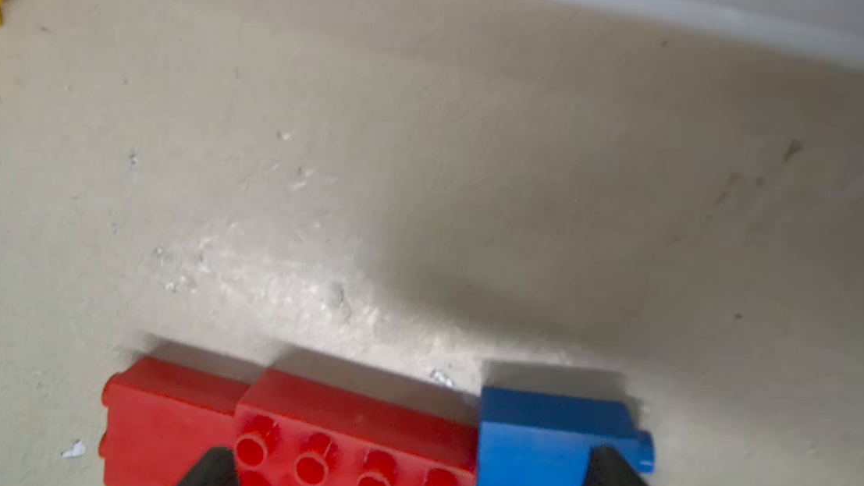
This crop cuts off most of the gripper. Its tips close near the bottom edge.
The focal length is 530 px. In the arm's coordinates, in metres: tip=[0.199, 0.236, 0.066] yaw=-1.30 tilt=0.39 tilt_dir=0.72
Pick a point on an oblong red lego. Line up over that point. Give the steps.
Oblong red lego: pixel (359, 477)
Where the gripper would land: (439, 353)
Offset right in the picture ≈ -0.018 m
Offset up in the picture ≈ -0.022 m
Picture right, in the arm's axes = (cos(yaw), sin(yaw)) = (cos(-1.30), sin(-1.30)) = (0.267, -0.964)
Picture up, in the arm's axes = (-sin(yaw), cos(yaw)) = (0.964, 0.267)
Move = offset right · picture right + offset up · picture up = -0.018 · (0.267, -0.964) + (-0.022) · (0.964, 0.267) = (-0.026, 0.011) m
Target = tip + move = (0.199, 0.236) + (-0.026, 0.011) = (0.173, 0.247) m
Distance to move = √((-0.026)² + 0.011²) = 0.028 m
Lined up before the move (within 0.02 m)? 0.028 ≥ 0.02, so no
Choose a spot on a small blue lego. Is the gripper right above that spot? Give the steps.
Small blue lego: pixel (533, 477)
Where the gripper would land: (439, 353)
Offset right in the picture ≈ 0.026 m
Offset up in the picture ≈ -0.023 m
Picture right, in the arm's axes = (cos(yaw), sin(yaw)) = (cos(-1.30), sin(-1.30)) = (0.267, -0.964)
Picture up, in the arm's axes = (-sin(yaw), cos(yaw)) = (0.964, 0.267)
Move = offset right · picture right + offset up · picture up = 0.026 · (0.267, -0.964) + (-0.023) · (0.964, 0.267) = (-0.015, -0.031) m
Target = tip + move = (0.199, 0.236) + (-0.015, -0.031) = (0.184, 0.205) m
Distance to move = √((-0.015)² + (-0.031)²) = 0.034 m
Lined up (within 0.02 m)? 0.034 ≥ 0.02, so no
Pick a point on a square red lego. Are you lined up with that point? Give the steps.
Square red lego: pixel (164, 427)
Where the gripper would land: (439, 353)
Offset right in the picture ≈ -0.075 m
Offset up in the picture ≈ -0.019 m
Picture right, in the arm's axes = (cos(yaw), sin(yaw)) = (cos(-1.30), sin(-1.30)) = (0.267, -0.964)
Picture up, in the arm's axes = (-sin(yaw), cos(yaw)) = (0.964, 0.267)
Move = offset right · picture right + offset up · picture up = -0.075 · (0.267, -0.964) + (-0.019) · (0.964, 0.267) = (-0.038, 0.067) m
Target = tip + move = (0.199, 0.236) + (-0.038, 0.067) = (0.161, 0.303) m
Distance to move = √((-0.038)² + 0.067²) = 0.077 m
Lined up (within 0.02 m)? 0.077 ≥ 0.02, so no
